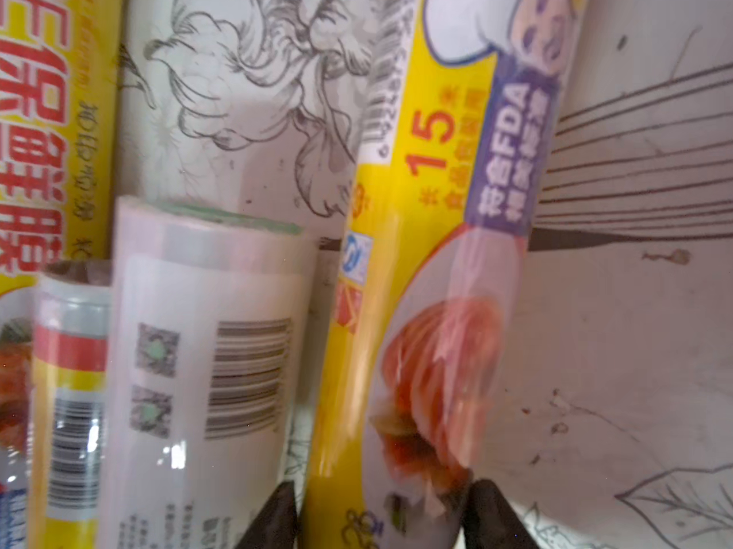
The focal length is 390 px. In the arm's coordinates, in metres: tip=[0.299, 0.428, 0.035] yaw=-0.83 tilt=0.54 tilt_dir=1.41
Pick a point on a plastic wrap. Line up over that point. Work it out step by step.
Plastic wrap: at (484, 9)
Spot straight below the gripper: (386, 505)
Offset right in the picture: about 0.023 m
Offset up in the picture: about 0.095 m
Picture right, in the arm's axes = (cos(yaw), sin(yaw)) = (cos(-0.83), sin(-0.83)) = (0.675, -0.738)
Picture up, in the arm's axes = (-sin(yaw), cos(yaw)) = (0.738, 0.675)
Move = offset right * picture right + offset up * picture up = 0.023 * (0.675, -0.738) + 0.095 * (0.738, 0.675) = (0.086, 0.047) m
Target = tip + move = (0.299, 0.428) + (0.086, 0.047) = (0.385, 0.475) m
Length of the move = sqrt(0.086^2 + 0.047^2) = 0.098 m
Lined up to begin with (within 0.02 m)? 0.098 >= 0.02, so no
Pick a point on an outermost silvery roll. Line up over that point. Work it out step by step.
Outermost silvery roll: at (212, 272)
Spot straight below the gripper: (386, 505)
Offset right in the picture: about -0.033 m
Offset up in the picture: about 0.053 m
Picture right, in the arm's axes = (cos(yaw), sin(yaw)) = (cos(-0.83), sin(-0.83)) = (0.675, -0.738)
Picture up, in the arm's axes = (-sin(yaw), cos(yaw)) = (0.738, 0.675)
Move = offset right * picture right + offset up * picture up = -0.033 * (0.675, -0.738) + 0.053 * (0.738, 0.675) = (0.017, 0.060) m
Target = tip + move = (0.299, 0.428) + (0.017, 0.060) = (0.316, 0.488) m
Length of the move = sqrt(0.017^2 + 0.060^2) = 0.062 m
Lined up to begin with (within 0.02 m)? 0.062 >= 0.02, so no
